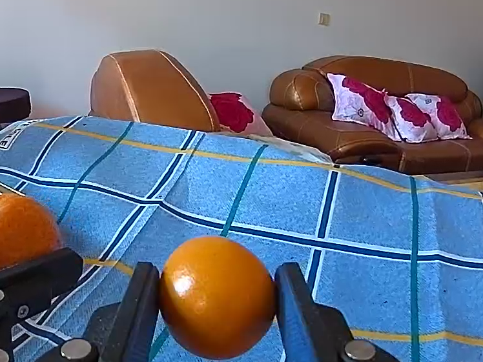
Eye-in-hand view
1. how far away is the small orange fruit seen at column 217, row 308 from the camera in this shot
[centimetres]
Estimated at 10.2 cm.
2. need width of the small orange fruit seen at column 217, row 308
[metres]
0.036 m, roughly.
